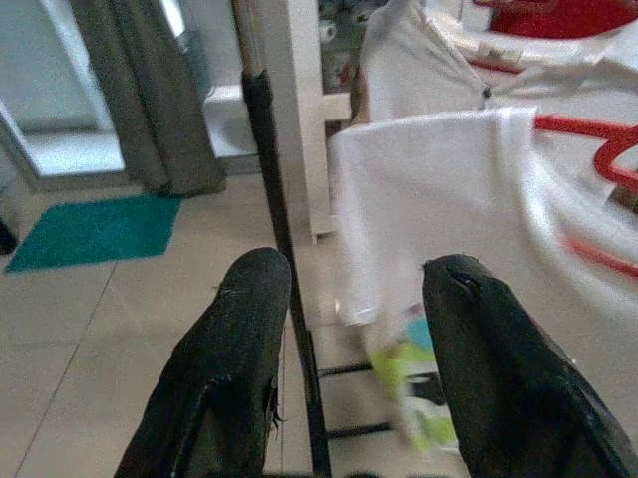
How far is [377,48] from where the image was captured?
19.91 inches

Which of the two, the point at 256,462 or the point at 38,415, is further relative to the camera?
the point at 38,415

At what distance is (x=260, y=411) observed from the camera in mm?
66

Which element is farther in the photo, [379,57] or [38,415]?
[38,415]

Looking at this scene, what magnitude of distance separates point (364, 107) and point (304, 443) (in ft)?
2.25

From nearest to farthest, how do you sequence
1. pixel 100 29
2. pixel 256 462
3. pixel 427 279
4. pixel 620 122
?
1. pixel 256 462
2. pixel 427 279
3. pixel 620 122
4. pixel 100 29

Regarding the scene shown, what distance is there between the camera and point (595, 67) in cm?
36.3

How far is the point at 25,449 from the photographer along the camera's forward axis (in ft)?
2.90

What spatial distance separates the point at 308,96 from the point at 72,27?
700mm

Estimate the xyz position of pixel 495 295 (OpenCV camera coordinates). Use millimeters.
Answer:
(30, 9, 70)

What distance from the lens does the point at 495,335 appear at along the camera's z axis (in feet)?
0.22

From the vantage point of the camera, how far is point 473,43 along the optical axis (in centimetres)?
43.3

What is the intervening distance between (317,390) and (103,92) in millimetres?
1037

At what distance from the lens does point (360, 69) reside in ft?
1.80

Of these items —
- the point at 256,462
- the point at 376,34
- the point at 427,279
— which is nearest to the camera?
the point at 256,462

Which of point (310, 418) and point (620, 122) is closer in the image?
point (620, 122)

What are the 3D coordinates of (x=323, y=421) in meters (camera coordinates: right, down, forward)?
(0.001, 0.391, 0.882)

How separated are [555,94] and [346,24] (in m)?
0.70

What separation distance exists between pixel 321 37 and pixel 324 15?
0.06 metres

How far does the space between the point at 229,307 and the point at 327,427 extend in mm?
900

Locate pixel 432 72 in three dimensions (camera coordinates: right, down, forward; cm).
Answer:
(12.9, -20.1, 47.4)

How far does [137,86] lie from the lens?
1185 millimetres

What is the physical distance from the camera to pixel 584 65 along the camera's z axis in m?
0.37
